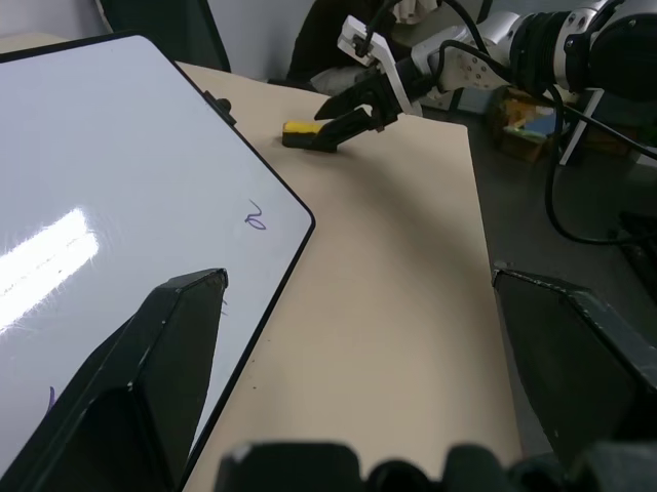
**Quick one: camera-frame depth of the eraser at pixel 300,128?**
around 51.0cm

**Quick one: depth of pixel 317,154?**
around 51.4cm

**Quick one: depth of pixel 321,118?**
around 51.8cm

